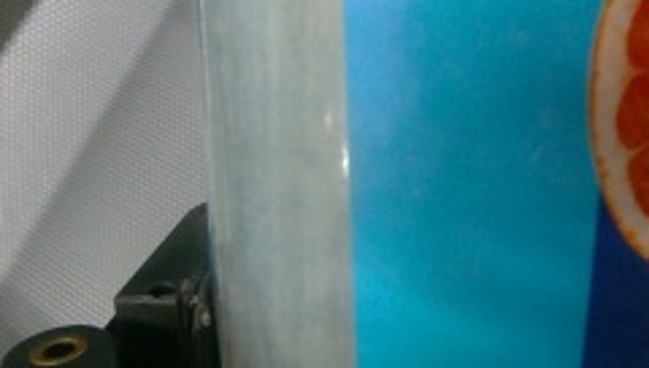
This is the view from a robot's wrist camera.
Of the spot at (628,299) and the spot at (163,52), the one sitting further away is the spot at (163,52).
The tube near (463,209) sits 5.1 centimetres from the camera.
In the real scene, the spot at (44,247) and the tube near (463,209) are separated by 33.9 centimetres, point to point.
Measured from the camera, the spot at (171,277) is 7.4 centimetres away.
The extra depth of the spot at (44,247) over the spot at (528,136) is 29.5 centimetres.
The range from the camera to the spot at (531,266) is 5.2 centimetres.
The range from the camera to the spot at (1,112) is 38.0 centimetres.
